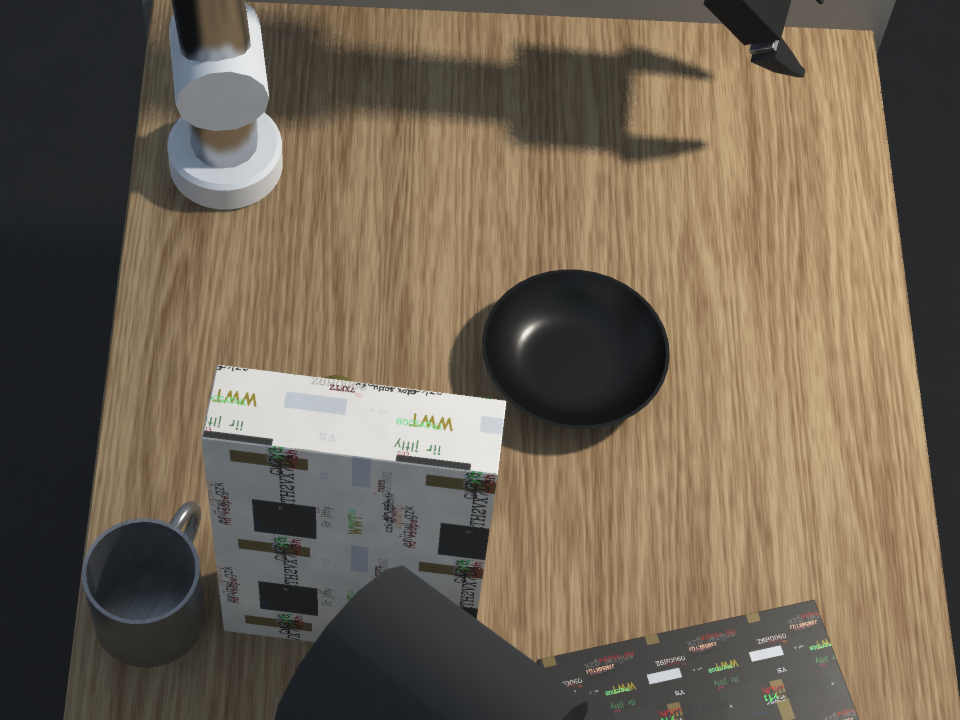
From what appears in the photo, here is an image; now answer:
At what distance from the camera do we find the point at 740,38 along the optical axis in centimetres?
163.9

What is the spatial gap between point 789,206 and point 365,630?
3.055ft

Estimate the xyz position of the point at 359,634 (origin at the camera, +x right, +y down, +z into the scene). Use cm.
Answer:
(-5.5, 12.4, 89.9)

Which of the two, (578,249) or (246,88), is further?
(578,249)

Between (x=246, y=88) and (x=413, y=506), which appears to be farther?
(x=246, y=88)

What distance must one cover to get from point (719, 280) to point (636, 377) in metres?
0.131

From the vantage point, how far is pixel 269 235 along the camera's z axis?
66.33 inches

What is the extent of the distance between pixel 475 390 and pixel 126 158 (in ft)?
3.657

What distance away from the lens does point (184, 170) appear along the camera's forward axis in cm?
167.2

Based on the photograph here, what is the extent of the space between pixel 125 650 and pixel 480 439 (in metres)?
0.364

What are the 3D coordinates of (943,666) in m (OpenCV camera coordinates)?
(0.353, 0.234, 1.513)

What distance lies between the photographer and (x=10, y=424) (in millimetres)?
2373

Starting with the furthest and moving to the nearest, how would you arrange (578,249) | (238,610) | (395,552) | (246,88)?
1. (578,249)
2. (246,88)
3. (238,610)
4. (395,552)

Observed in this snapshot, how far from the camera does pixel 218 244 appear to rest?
1.677m

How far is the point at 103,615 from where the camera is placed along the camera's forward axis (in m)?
1.411

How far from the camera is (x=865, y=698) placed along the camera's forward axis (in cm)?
149.5

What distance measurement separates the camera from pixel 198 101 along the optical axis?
1578mm
